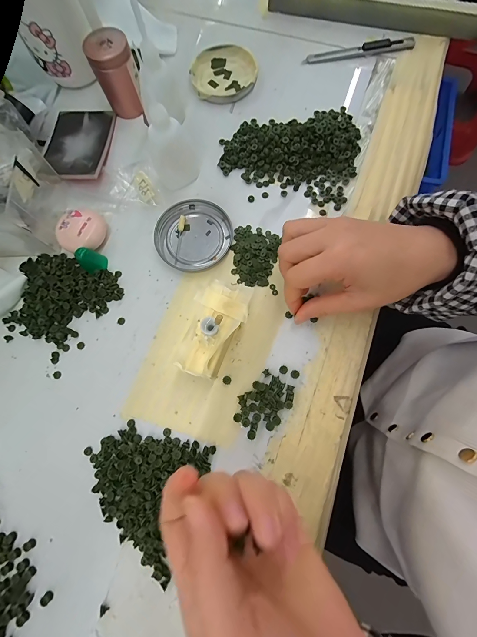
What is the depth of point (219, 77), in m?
0.339
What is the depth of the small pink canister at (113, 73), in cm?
31.1
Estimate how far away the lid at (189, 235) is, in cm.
29.6
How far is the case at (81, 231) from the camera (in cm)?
29.1
